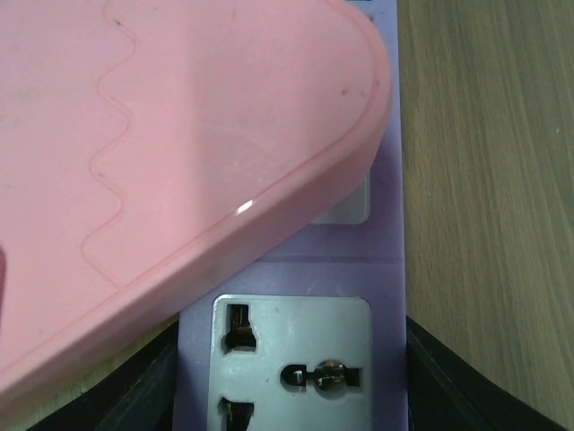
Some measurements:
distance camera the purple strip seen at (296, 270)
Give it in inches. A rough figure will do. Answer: 3
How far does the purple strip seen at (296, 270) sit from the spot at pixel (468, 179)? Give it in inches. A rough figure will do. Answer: 4
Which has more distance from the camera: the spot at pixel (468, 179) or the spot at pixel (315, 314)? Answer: spot at pixel (468, 179)
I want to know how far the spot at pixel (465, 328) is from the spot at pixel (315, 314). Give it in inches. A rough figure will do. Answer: 3
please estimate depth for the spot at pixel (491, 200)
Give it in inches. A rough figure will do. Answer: 6
